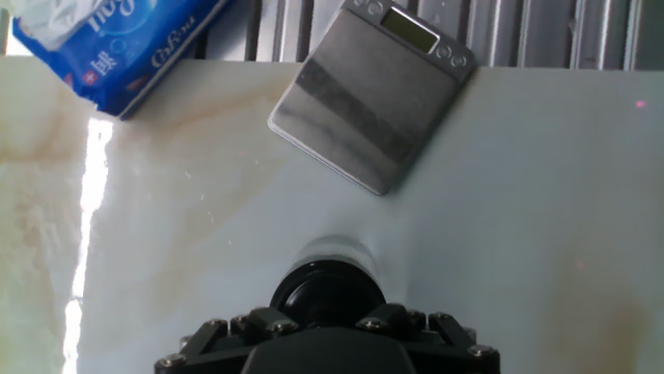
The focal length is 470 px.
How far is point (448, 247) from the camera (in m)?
0.350
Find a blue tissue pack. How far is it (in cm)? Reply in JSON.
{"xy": [114, 47], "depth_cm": 31.8}
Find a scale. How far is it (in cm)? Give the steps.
Location: (375, 99)
Endpoints: (312, 51), (432, 130)
Apparent size = √((432 - 312)² + (130 - 51)²) = 144 px
Physical size ≈ 10.4 cm
Depth = focal length · physical size / apparent size = 470 · 10.4 / 144 = 33.9 cm
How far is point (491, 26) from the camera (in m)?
0.352
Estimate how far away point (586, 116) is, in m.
0.346
